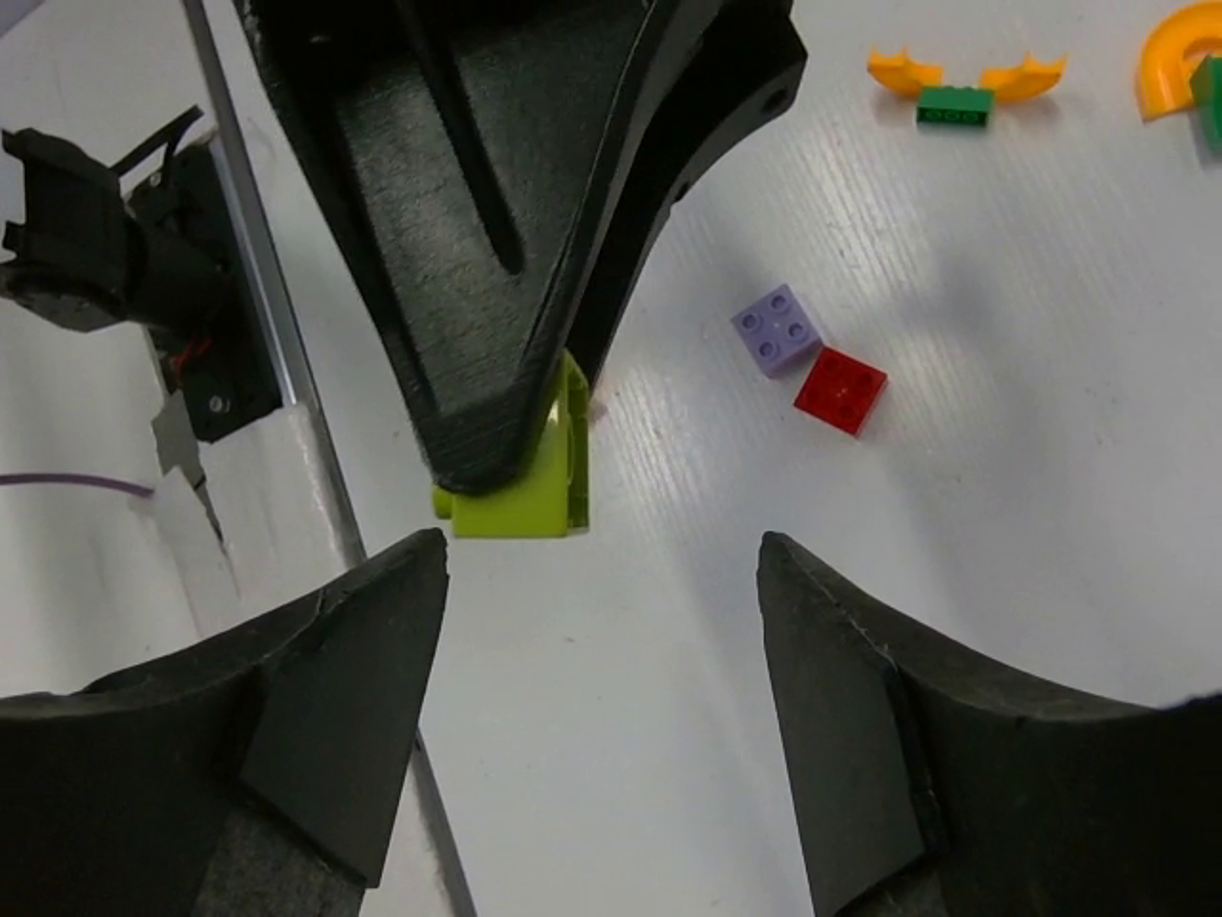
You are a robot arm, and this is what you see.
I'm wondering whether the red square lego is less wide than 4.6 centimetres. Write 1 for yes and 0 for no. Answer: 1
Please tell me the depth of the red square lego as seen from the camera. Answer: 33.9 centimetres
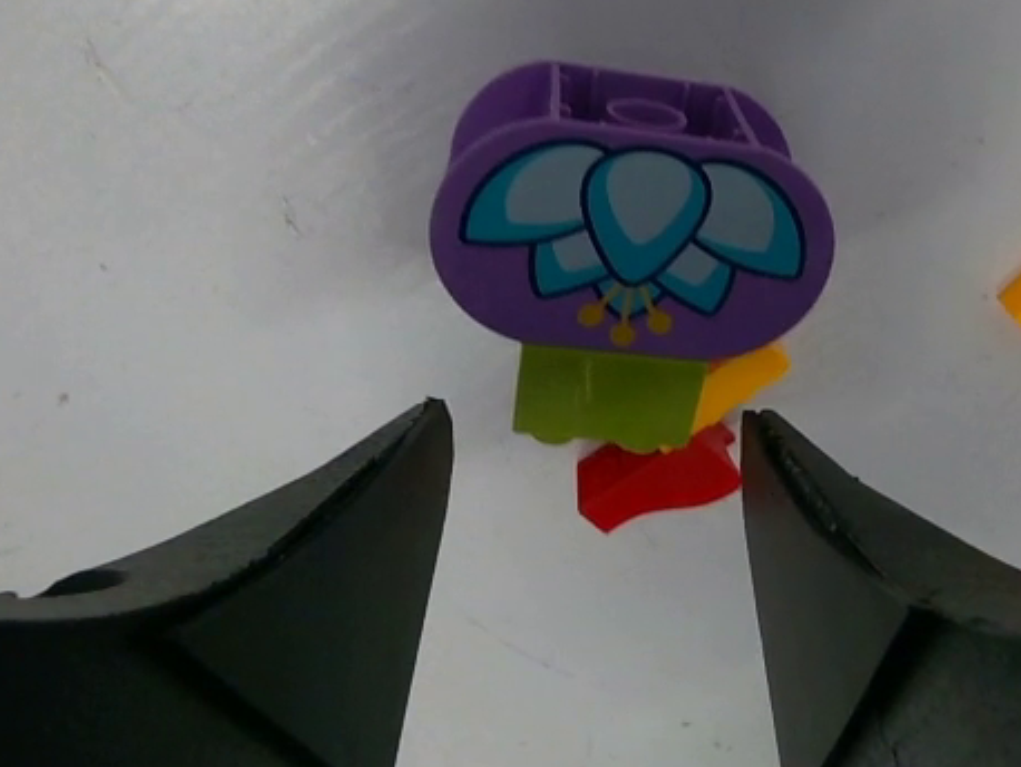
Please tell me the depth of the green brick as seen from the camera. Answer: 15.4 centimetres
